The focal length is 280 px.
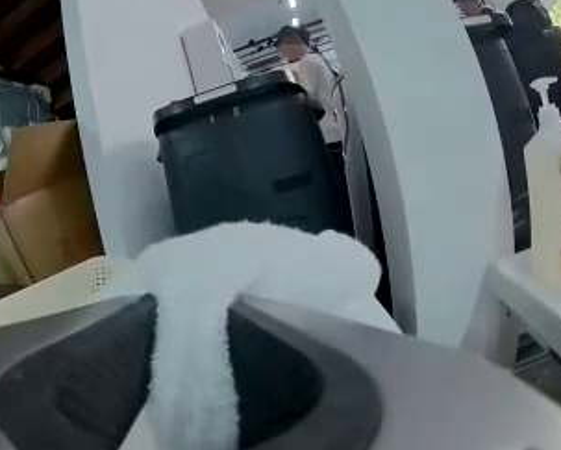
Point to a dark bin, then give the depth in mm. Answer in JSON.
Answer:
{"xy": [245, 173], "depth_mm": 826}

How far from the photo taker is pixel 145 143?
3.402 feet

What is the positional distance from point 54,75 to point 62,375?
2640 millimetres

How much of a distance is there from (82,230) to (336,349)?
1122 mm

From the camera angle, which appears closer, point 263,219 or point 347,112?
point 263,219

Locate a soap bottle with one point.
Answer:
[543, 180]

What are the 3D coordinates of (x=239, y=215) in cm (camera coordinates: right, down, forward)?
(-12.0, -2.6, 85.4)

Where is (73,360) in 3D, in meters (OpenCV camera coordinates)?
(-0.055, 0.043, 0.065)

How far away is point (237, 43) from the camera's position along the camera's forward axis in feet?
18.05

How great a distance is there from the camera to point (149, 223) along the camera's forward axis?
3.311ft

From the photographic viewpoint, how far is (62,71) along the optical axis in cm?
156.4

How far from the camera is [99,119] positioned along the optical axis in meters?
0.76

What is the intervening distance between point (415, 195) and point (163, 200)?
978 mm

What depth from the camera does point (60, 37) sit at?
1.30 m

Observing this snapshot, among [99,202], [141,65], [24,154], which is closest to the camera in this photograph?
[24,154]

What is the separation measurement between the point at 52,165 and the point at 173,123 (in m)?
0.47

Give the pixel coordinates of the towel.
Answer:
(245, 258)

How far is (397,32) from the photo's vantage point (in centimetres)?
43.2

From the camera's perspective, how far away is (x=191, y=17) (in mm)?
2065
